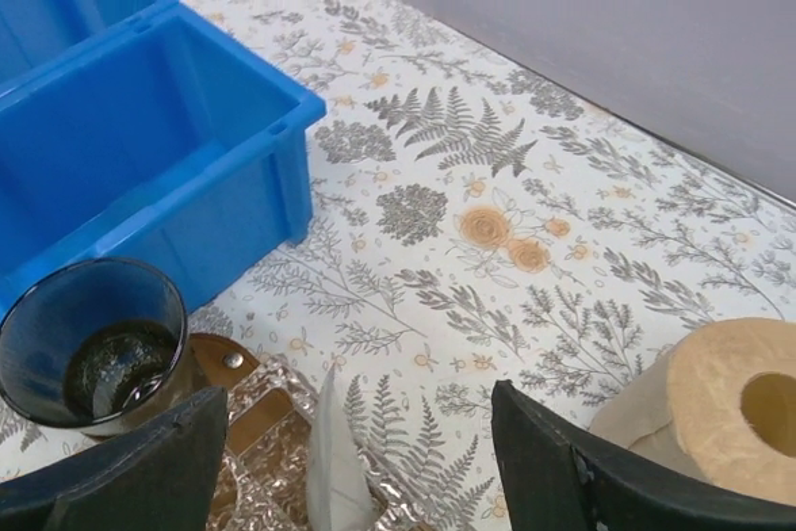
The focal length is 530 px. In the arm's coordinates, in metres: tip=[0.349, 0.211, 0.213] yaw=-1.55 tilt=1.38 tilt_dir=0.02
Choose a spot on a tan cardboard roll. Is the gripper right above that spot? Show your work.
Tan cardboard roll: pixel (710, 413)
Where the gripper would land: (363, 522)
Error right in the picture ≈ 0.159 m
Error up in the picture ≈ 0.030 m
Picture right, in the arm's axes = (cos(yaw), sin(yaw)) = (cos(-1.55), sin(-1.55)) = (0.021, -1.000)
Picture up, in the arm's axes = (-sin(yaw), cos(yaw)) = (1.000, 0.021)
Move = error right × picture right + error up × picture up = 0.159 × (0.021, -1.000) + 0.030 × (1.000, 0.021) = (0.033, -0.158) m
Goal = tip + move = (0.349, 0.211) + (0.033, -0.158) = (0.382, 0.053) m
Length of the move = √(0.033² + (-0.158)²) = 0.161 m
Lined up (within 0.02 m)? 0.161 ≥ 0.02, so no
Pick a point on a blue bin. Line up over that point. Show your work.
Blue bin: pixel (99, 129)
Where the gripper would land: (363, 522)
Error right in the picture ≈ -0.193 m
Error up in the picture ≈ 0.259 m
Picture right, in the arm's axes = (cos(yaw), sin(yaw)) = (cos(-1.55), sin(-1.55)) = (0.021, -1.000)
Picture up, in the arm's axes = (-sin(yaw), cos(yaw)) = (1.000, 0.021)
Move = error right × picture right + error up × picture up = -0.193 × (0.021, -1.000) + 0.259 × (1.000, 0.021) = (0.255, 0.198) m
Goal = tip + move = (0.349, 0.211) + (0.255, 0.198) = (0.604, 0.409) m
Length of the move = √(0.255² + 0.198²) = 0.323 m
Lined up before moving (within 0.02 m)? 0.323 ≥ 0.02, so no
